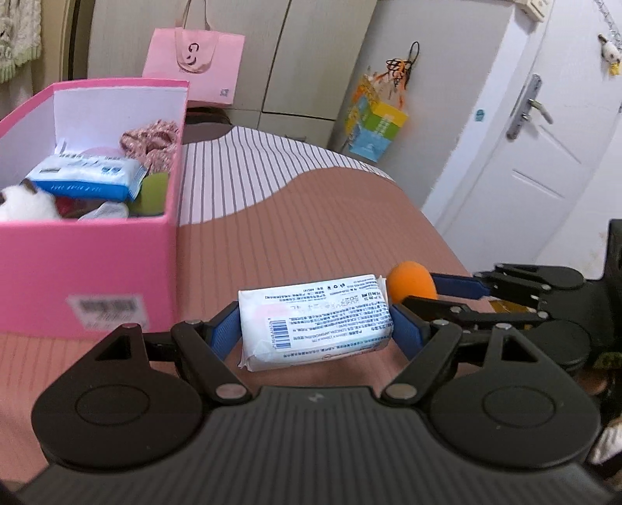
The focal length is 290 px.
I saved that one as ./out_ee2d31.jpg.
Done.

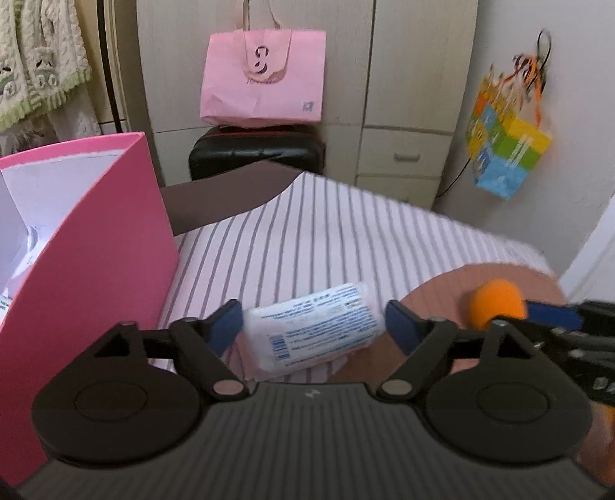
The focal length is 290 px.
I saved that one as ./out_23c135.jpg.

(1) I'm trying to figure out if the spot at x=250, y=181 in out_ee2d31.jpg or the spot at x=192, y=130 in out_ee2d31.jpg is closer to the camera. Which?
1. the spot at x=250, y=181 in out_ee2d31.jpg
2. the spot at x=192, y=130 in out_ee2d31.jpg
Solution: 1
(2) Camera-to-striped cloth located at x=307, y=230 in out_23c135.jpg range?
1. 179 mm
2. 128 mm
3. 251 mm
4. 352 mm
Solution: 3
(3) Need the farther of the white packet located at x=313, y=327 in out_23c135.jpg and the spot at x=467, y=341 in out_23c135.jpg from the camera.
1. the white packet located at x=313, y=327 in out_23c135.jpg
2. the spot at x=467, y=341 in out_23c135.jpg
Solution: 1
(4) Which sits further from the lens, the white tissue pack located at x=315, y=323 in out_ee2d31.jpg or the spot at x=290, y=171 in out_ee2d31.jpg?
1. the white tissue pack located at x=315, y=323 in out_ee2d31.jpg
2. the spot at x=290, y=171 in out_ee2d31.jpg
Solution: 2
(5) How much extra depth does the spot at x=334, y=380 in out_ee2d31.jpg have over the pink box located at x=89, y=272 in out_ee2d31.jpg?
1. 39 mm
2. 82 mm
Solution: 2
